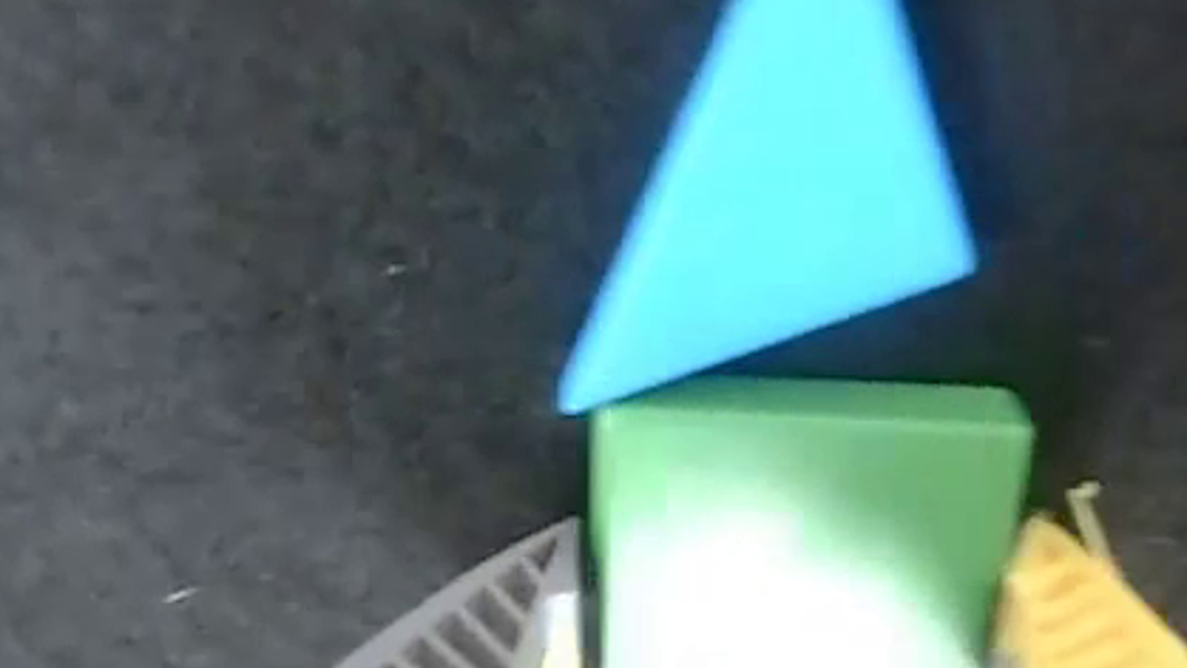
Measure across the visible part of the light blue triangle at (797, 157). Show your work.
True span: about 2.4 cm
Edges: (683, 107), (969, 234)
Span in pixels = sqrt((969 - 683)^2 + (234 - 107)^2) = 313 px
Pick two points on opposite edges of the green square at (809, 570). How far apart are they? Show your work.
True span: about 3.5 cm
Edges: (600, 562), (998, 578)
Span in pixels = sqrt((998 - 600)^2 + (578 - 562)^2) = 398 px
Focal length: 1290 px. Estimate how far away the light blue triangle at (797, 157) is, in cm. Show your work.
Distance = focal length * true span / span in pixels = 1290 * 2.4 / 313 = 9.9 cm
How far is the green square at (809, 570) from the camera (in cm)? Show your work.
Distance = focal length * true span / span in pixels = 1290 * 3.5 / 398 = 11.3 cm
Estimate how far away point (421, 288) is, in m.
0.106
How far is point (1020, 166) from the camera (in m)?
0.100
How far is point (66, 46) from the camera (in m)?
0.097
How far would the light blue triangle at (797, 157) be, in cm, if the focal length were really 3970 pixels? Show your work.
Distance = focal length * true span / span in pixels = 3970 * 2.4 / 313 = 30.4 cm
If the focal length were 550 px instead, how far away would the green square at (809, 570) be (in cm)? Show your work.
Distance = focal length * true span / span in pixels = 550 * 3.5 / 398 = 4.8 cm
